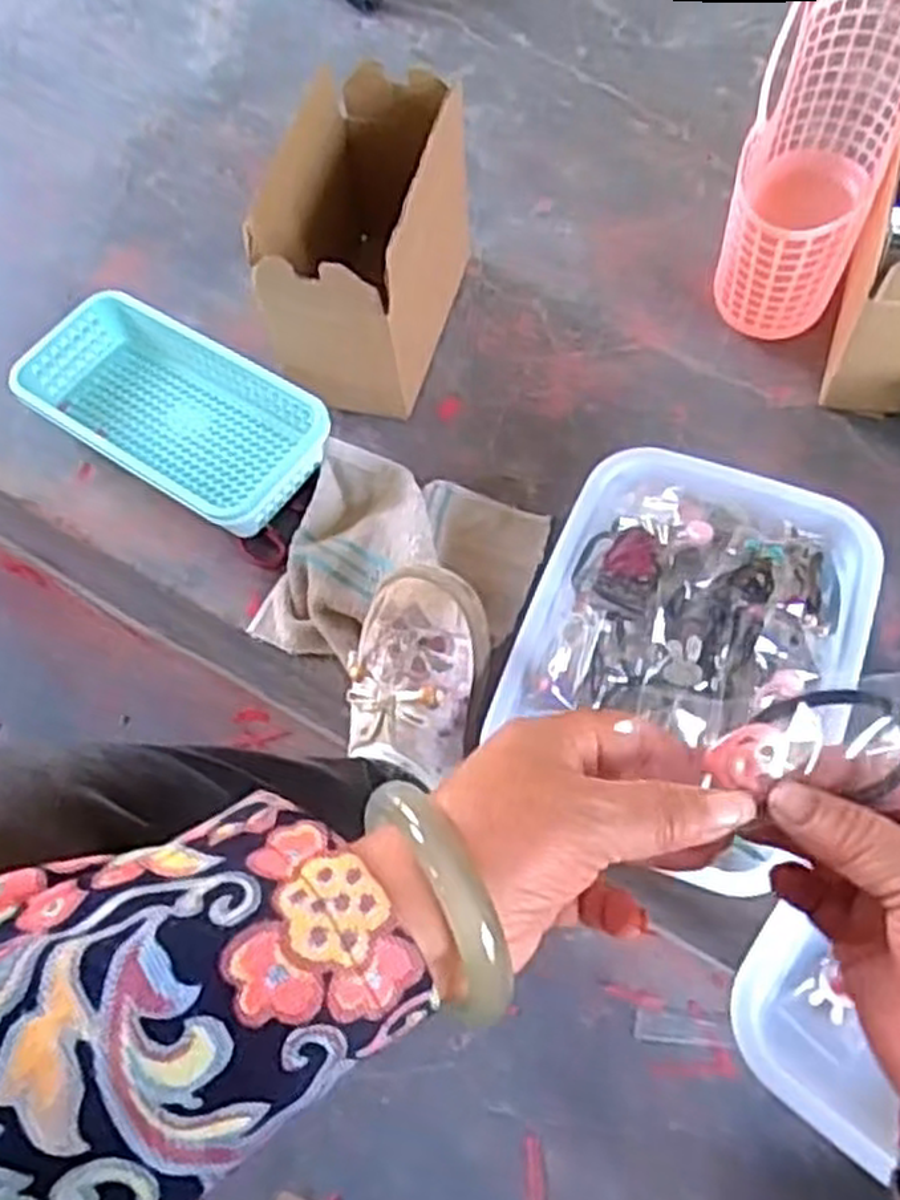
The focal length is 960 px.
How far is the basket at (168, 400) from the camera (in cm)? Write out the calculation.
Edge pixels: (50, 330), (304, 485)
Real span ≈ 24.7 cm
Span in pixels = √((304 − 50)² + (485 − 330)²) = 298 px
Distance from the camera = focal length × real span ÷ span in pixels = 960 × 24.7 ÷ 298 = 79.6 cm
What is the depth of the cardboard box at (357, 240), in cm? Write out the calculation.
Edge pixels: (430, 72), (309, 392)
Real span ≈ 27.5 cm
Span in pixels = √((430 − 309)² + (392 − 72)²) = 342 px
Distance from the camera = focal length × real span ÷ span in pixels = 960 × 27.5 ÷ 342 = 77.2 cm
